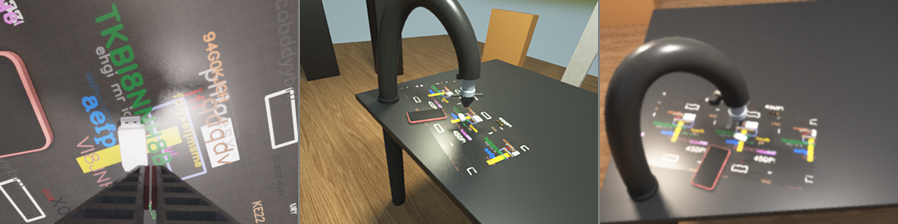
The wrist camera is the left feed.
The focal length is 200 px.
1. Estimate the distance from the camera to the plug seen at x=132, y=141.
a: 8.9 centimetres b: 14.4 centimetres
b
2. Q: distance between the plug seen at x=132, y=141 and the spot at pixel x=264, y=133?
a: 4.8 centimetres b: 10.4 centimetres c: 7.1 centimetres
b
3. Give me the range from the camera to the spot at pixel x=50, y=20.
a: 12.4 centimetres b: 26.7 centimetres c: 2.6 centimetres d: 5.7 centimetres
a
